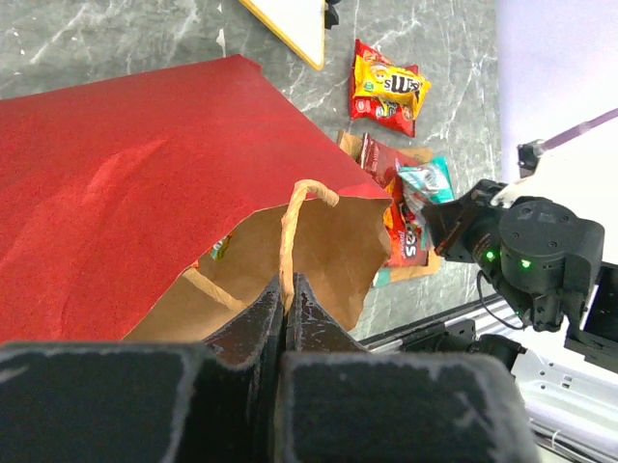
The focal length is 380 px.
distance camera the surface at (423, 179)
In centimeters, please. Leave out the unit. 51.2
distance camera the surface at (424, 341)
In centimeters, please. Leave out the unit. 64.8
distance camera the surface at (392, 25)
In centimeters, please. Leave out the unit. 60.3
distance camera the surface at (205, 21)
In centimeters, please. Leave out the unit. 43.7
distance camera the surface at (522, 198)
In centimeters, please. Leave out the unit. 37.1
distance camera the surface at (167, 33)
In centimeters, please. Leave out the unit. 41.5
